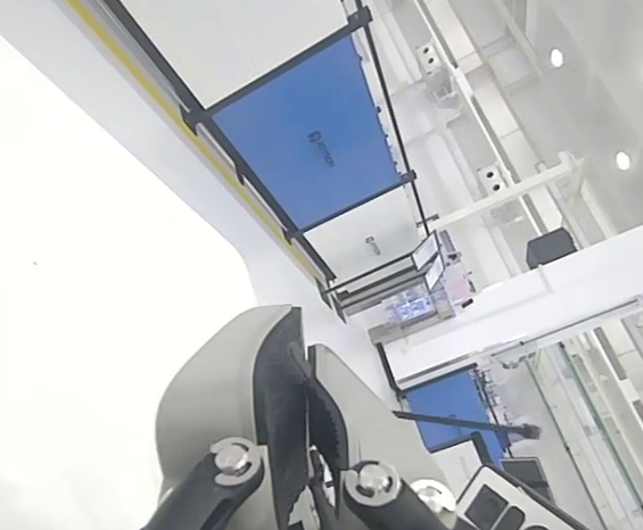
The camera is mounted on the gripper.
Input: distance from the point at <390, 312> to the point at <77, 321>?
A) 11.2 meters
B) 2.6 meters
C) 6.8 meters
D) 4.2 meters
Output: D)
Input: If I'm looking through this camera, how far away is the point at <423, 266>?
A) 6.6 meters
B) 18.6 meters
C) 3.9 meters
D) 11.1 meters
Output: C)
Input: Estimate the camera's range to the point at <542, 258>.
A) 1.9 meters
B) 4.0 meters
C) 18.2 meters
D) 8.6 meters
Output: B)
